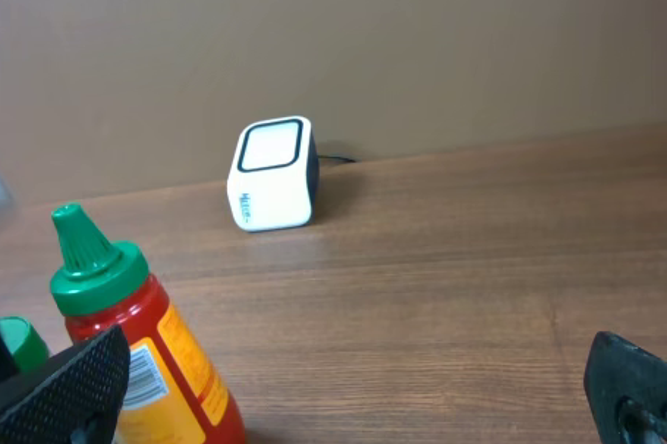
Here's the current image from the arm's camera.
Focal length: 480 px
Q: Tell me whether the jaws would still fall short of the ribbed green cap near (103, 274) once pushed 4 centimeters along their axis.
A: Yes
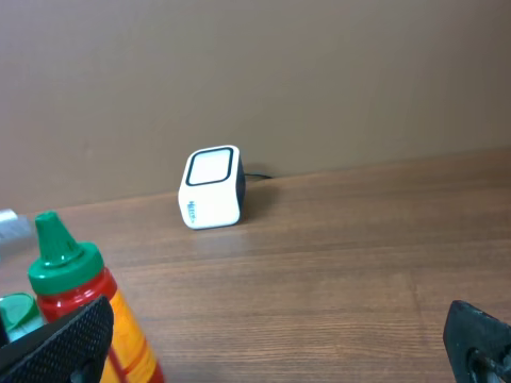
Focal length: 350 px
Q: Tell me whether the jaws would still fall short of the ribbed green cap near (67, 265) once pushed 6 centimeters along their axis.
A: Yes
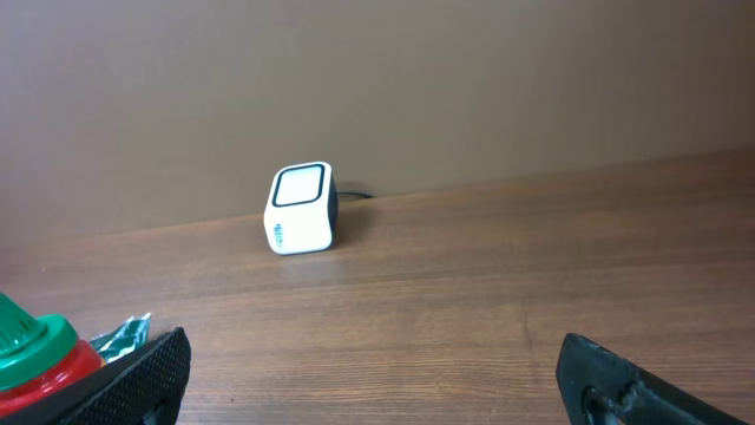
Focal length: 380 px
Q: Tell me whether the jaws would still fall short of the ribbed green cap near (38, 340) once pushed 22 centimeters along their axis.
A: No
